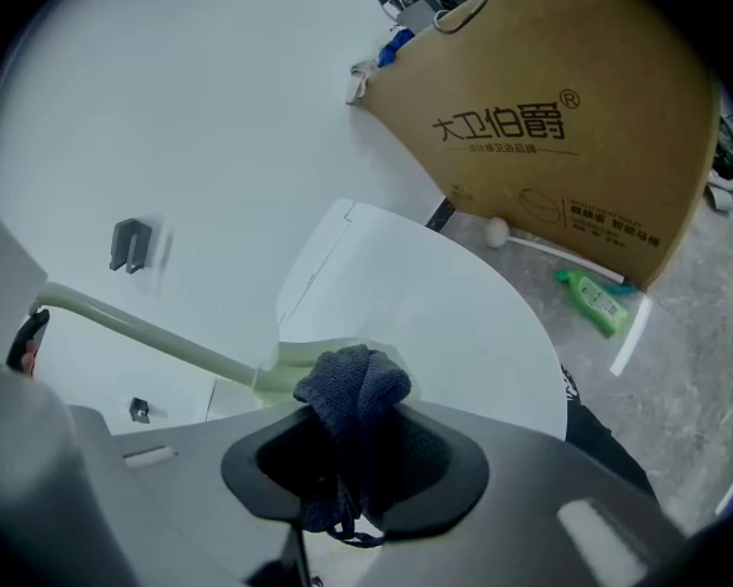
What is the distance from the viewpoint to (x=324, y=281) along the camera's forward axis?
1.281 feet

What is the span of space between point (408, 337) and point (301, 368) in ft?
0.370

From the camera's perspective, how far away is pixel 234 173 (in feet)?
1.508

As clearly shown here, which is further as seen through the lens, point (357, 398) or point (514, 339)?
point (514, 339)

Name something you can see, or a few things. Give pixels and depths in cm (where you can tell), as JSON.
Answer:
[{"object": "dark blue cloth", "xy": [354, 384], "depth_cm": 8.5}, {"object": "cardboard box", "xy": [557, 116]}]

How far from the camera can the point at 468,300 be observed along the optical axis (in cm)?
16.2

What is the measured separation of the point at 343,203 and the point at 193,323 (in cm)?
78.0

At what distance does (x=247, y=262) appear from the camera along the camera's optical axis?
61.4 cm

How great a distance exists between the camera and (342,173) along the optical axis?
0.597 metres

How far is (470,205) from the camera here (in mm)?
693

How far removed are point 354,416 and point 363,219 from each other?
35.5 cm

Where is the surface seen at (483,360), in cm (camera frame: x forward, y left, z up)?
(13.5, -9.5, -5.4)

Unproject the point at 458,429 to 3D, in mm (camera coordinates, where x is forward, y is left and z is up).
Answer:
(60, -37, -53)

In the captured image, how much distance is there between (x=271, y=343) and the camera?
82.4cm

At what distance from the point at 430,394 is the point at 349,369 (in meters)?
0.107

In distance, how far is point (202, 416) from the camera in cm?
50.1

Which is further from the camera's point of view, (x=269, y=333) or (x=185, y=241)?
(x=269, y=333)

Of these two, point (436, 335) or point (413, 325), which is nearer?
point (436, 335)
